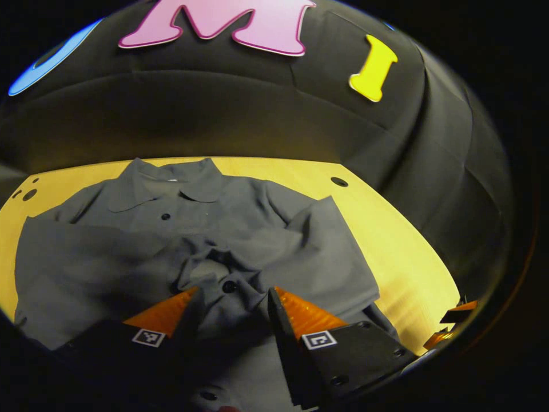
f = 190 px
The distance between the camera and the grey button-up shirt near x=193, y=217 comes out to 246 mm.
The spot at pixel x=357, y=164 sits 617 mm from the camera.
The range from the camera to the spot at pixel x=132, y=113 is 242 mm.
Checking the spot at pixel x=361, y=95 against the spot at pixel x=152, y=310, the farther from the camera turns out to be the spot at pixel x=361, y=95.
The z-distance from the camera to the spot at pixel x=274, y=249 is 214 mm.
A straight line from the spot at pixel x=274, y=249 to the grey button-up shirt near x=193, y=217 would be 128 mm long.
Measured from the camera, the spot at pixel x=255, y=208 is 277 mm away.
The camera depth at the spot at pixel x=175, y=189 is 289 mm.
